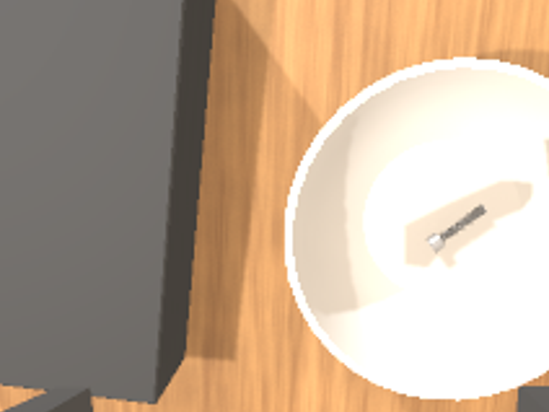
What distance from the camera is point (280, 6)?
251 mm

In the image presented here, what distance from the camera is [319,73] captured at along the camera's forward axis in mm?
253

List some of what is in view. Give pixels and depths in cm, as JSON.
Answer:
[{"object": "box", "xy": [22, 143], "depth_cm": 22.5}, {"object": "bowl", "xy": [488, 270], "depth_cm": 25.3}, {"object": "bolt", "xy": [454, 229], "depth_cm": 24.7}]

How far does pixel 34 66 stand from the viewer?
0.722 feet

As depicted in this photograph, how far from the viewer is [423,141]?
24.6cm
